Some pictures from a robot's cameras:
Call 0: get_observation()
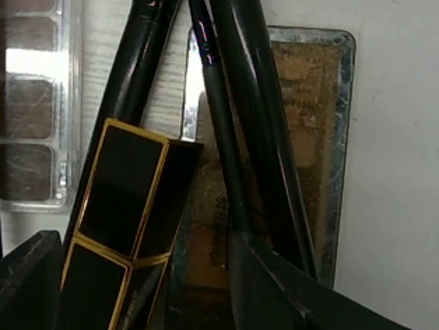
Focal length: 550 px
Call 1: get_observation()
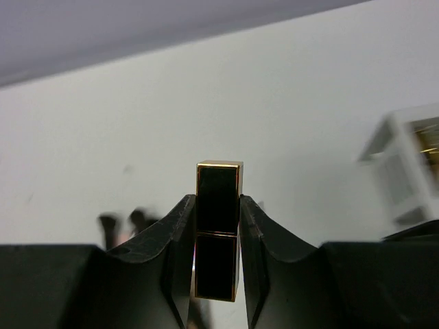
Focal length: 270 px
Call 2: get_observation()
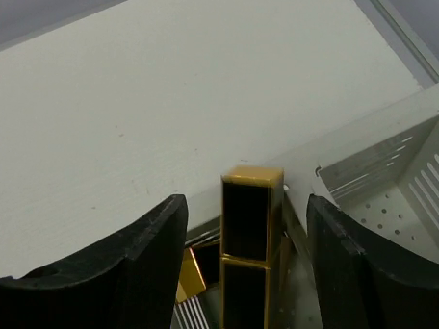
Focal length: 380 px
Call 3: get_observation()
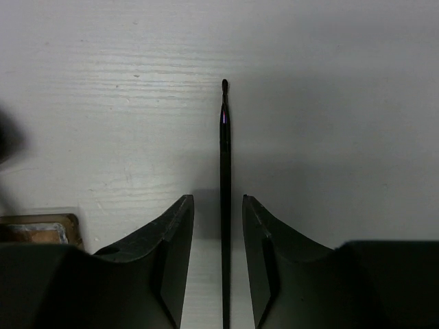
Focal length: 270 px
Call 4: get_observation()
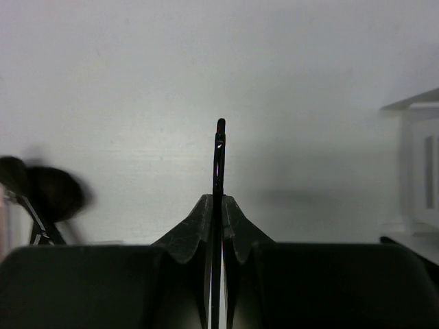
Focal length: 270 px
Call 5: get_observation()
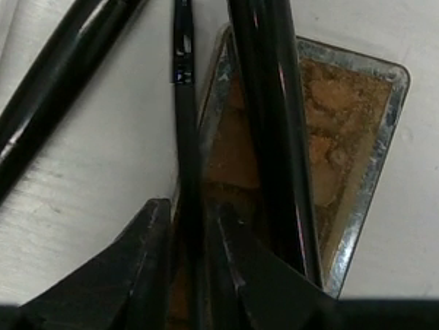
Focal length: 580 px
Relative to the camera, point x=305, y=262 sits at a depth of 151 mm.
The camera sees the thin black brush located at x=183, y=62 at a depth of 147 mm.
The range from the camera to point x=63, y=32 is 139 mm.
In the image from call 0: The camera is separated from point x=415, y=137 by 188 mm.
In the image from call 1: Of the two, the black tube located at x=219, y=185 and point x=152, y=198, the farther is point x=152, y=198.
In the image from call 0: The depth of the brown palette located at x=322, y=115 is 178 mm.
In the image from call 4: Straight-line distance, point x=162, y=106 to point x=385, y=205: 233 mm.
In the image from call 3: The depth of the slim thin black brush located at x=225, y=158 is 148 mm.
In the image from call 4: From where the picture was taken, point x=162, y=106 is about 271 mm away.
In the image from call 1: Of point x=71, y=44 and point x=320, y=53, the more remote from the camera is point x=71, y=44.
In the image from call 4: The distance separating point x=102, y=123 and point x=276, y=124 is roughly 176 mm.
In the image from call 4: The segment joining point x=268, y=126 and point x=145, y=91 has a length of 130 mm.
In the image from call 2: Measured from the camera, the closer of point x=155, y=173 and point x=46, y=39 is point x=155, y=173.
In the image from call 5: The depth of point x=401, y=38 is 159 mm.
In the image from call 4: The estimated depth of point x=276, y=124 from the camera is 260 mm.
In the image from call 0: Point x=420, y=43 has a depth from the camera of 187 mm.
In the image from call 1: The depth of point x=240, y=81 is 475 mm.
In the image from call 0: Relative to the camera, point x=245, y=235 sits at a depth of 142 mm.
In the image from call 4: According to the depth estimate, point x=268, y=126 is 261 mm from the camera.
